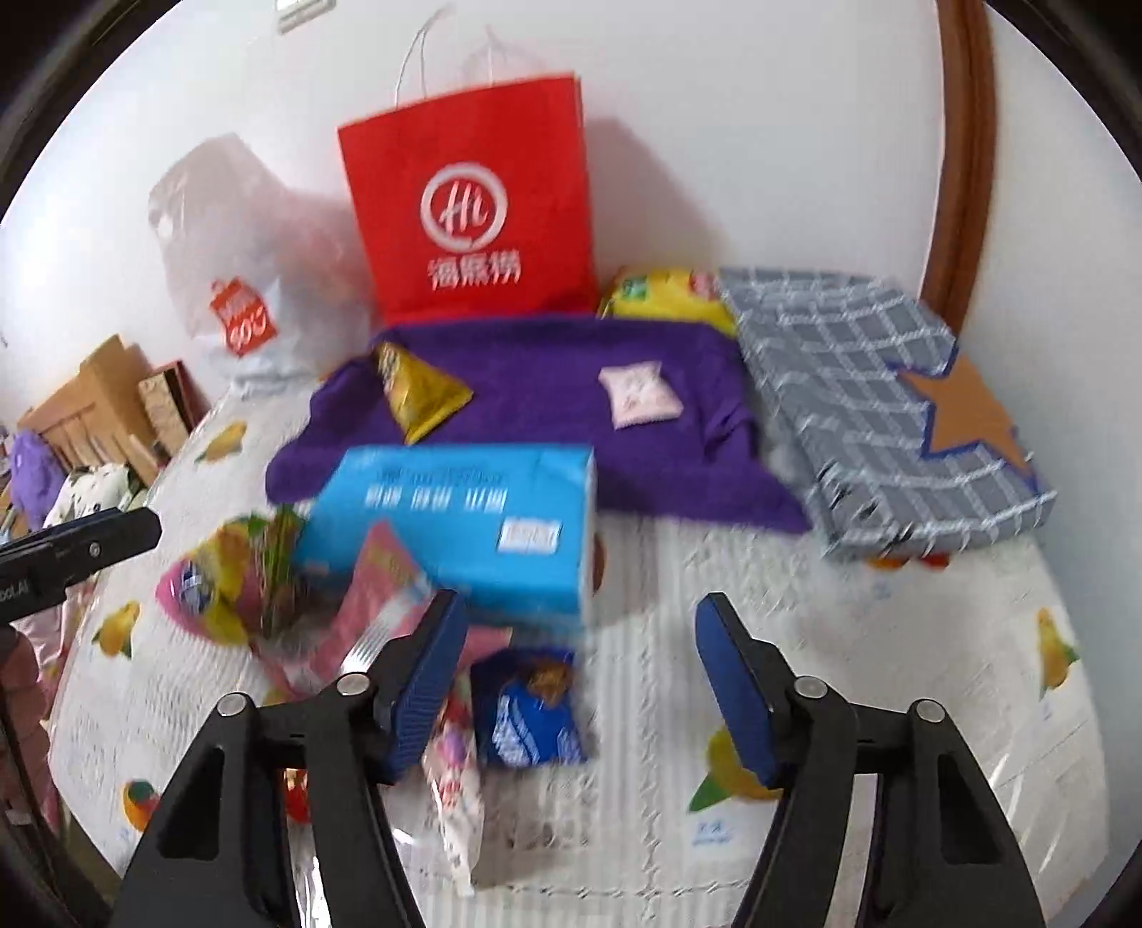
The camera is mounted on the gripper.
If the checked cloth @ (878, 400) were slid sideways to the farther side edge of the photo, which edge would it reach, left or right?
left
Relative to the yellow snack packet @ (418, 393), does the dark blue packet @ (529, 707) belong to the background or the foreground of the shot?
the foreground
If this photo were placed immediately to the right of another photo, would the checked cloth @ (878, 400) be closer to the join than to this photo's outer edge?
no
